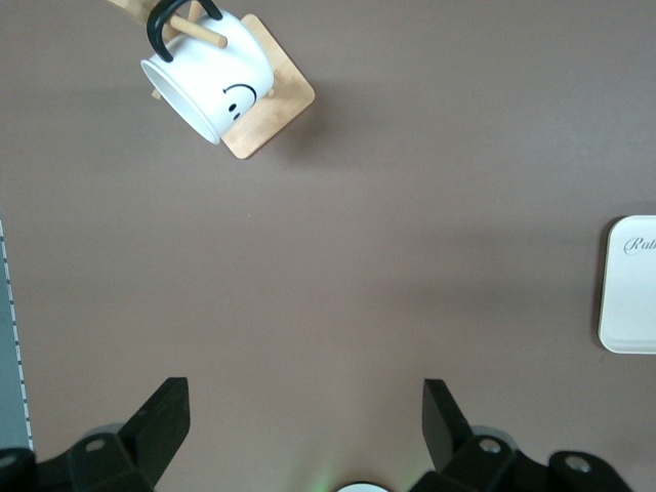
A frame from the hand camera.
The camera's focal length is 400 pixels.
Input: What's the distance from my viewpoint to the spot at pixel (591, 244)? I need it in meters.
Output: 0.617 m.
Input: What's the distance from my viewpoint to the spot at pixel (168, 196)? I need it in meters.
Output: 0.668 m.
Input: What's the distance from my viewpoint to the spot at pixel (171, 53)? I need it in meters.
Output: 0.336 m.
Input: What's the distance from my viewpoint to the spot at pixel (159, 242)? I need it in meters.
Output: 0.683 m.
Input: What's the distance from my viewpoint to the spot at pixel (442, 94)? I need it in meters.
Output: 0.602 m.
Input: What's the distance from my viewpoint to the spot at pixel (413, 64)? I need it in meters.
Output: 0.599 m.
